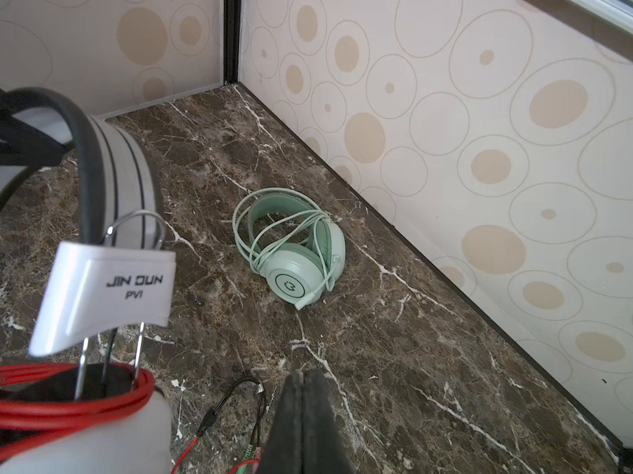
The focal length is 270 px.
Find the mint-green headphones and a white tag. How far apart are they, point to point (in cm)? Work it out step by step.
Mint-green headphones: at (302, 269), depth ~ 38.6 cm
White tag: at (110, 285), depth ~ 9.8 cm
Offset across the image ~ 7.6 cm
Depth offset = 38.6 - 9.8 = 28.8 cm
Distance = sqrt(offset across the image**2 + depth offset**2) = sqrt(7.6**2 + 28.8**2) = 29.8 cm
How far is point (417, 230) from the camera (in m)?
0.608
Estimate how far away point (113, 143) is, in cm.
11.6
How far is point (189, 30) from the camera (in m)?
0.628
